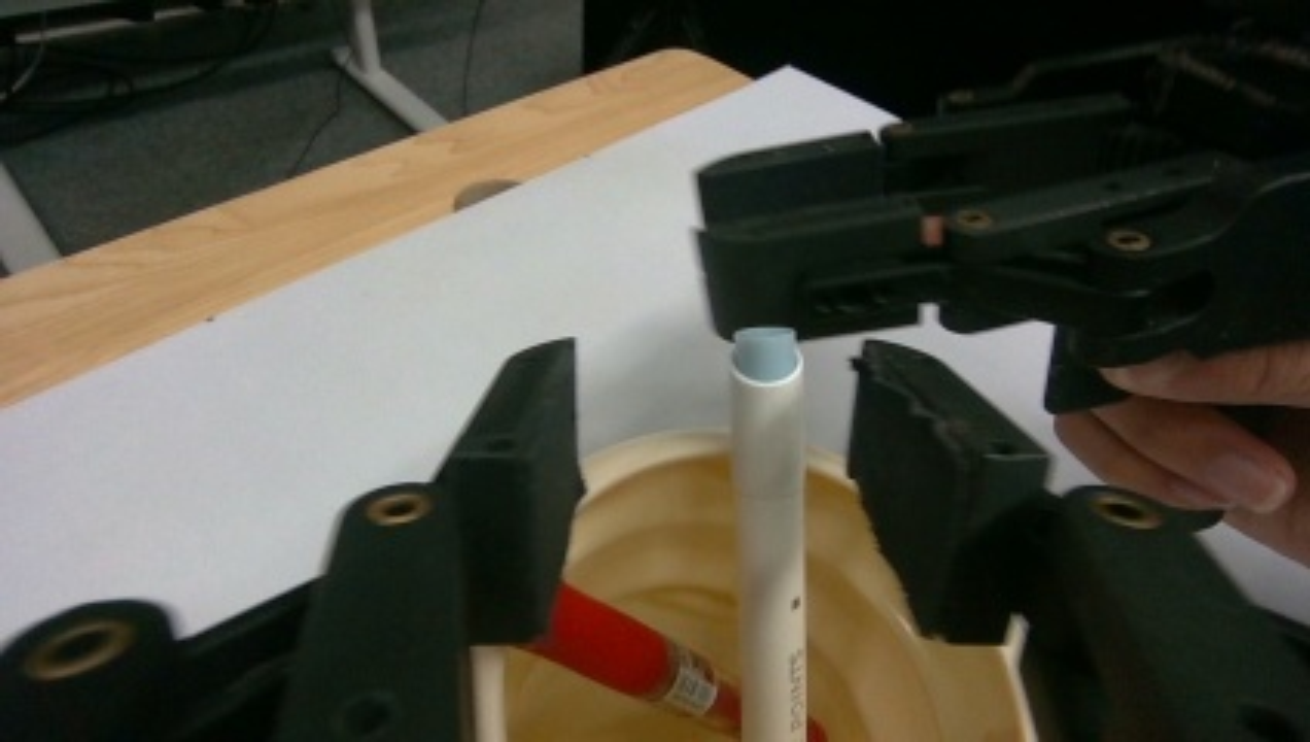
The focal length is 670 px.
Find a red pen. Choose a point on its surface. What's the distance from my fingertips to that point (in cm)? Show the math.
Where the fingertips would meet: pixel (716, 410), depth ≈ 11.2 cm
Red pen: pixel (619, 653), depth ≈ 10.5 cm
Ahead = object depth - fingertip depth = 10.5 - 11.2 = -0.7 cm
Right of the fingertips ≈ -1.6 cm
Down from the fingertips ≈ 3.8 cm
Total distance = sqrt(ahead^2 + right^2 + down^2) = sqrt((-0.7)^2 + (-1.6)^2 + 3.8^2) = 4.2 cm
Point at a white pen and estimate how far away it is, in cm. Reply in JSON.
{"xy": [767, 511], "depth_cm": 11.3}
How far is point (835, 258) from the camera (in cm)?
11.9
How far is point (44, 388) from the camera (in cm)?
25.0
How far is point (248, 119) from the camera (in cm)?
144.9
